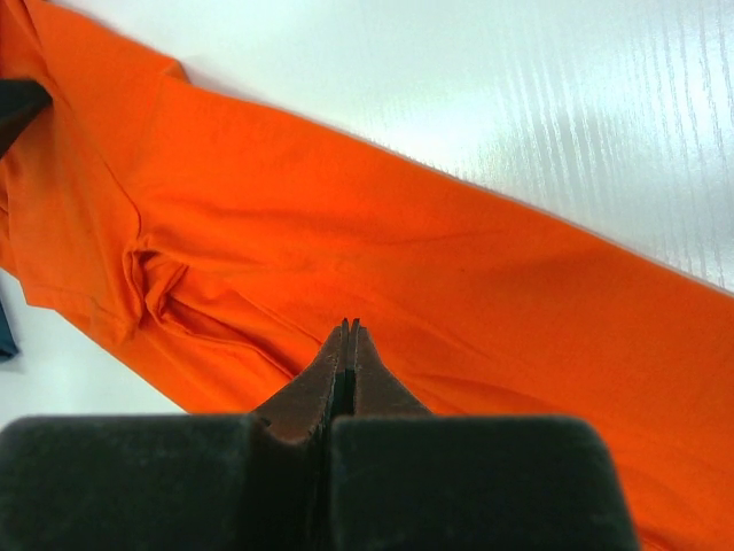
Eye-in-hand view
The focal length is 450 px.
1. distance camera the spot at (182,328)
287 millimeters.
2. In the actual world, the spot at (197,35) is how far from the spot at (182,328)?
173 millimeters.
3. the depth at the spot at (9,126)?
280 millimeters.
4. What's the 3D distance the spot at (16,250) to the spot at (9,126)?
115 millimeters.
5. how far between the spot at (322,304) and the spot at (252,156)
88 millimeters.
